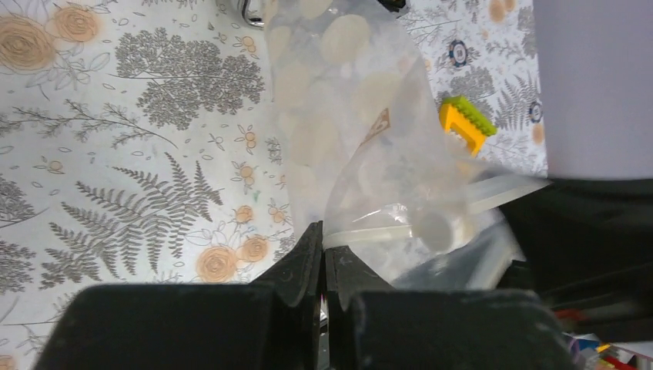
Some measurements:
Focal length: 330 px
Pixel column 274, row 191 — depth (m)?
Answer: 0.360 m.
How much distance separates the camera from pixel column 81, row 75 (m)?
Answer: 0.268 m.
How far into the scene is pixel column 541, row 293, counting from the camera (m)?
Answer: 0.186 m.
